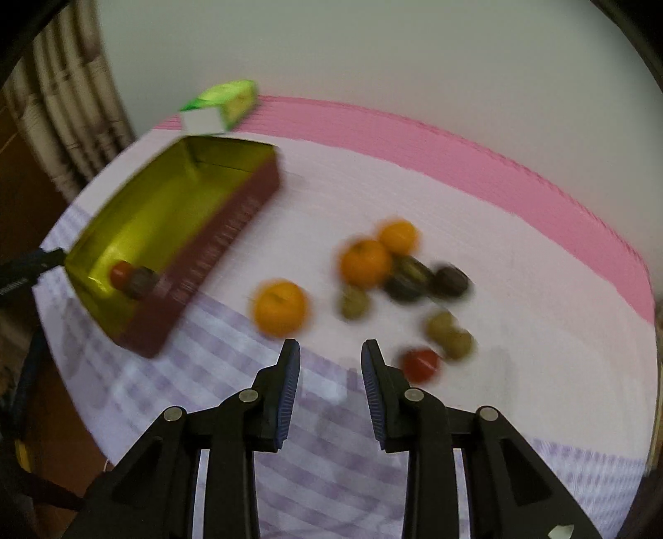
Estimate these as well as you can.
* **3D distance between the spot at <506, 374> and the spot at <417, 112> (inches):** 16
* **3D distance between the spot at <179, 275> and the spot at <123, 256> (inches):** 5
* **3D distance between the spot at <471, 250> and the spot at <268, 447> (inches):** 10
